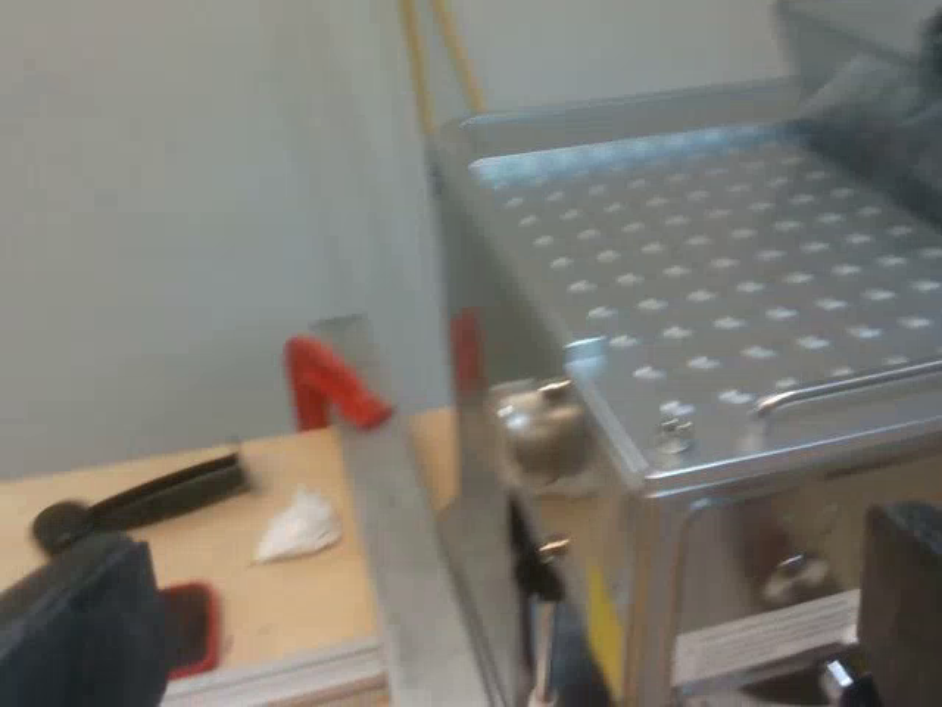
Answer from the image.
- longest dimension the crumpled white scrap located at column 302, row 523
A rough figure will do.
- 6 cm
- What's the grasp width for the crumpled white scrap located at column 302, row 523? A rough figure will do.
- 4 cm
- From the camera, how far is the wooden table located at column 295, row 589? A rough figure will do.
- 60 cm
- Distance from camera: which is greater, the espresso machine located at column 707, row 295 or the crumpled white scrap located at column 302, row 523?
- the crumpled white scrap
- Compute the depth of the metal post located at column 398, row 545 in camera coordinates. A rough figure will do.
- 57 cm
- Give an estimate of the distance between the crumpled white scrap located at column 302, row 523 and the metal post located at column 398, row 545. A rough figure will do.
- 9 cm
